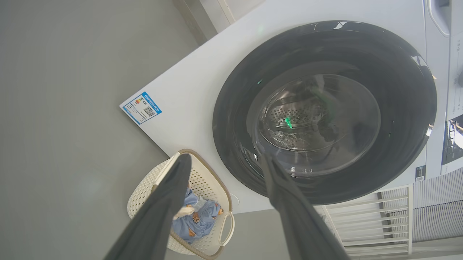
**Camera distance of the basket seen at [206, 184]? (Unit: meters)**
0.594 meters

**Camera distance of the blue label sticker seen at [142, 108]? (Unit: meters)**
0.479 meters

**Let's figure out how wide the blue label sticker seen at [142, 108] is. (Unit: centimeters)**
6.5 centimeters

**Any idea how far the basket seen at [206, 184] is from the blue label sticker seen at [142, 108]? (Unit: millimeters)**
310 millimeters

